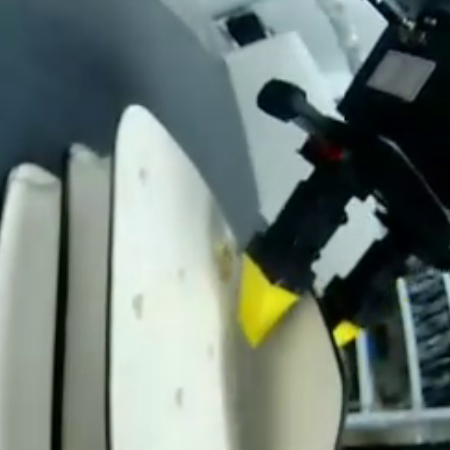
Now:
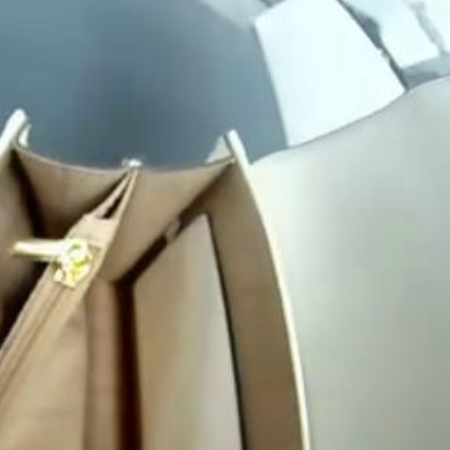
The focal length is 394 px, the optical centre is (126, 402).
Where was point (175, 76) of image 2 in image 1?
[184, 101]
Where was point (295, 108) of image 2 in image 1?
[262, 144]
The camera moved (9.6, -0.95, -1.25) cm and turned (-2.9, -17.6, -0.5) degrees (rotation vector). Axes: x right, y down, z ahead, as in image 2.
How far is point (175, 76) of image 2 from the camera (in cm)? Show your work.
In image 1: (184, 101)
Lens distortion: too large to triangulate
Depth ≈ 25.5 cm
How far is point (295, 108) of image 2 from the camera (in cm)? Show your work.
In image 1: (262, 144)
Lens distortion: too large to triangulate
Depth ≈ 33.2 cm
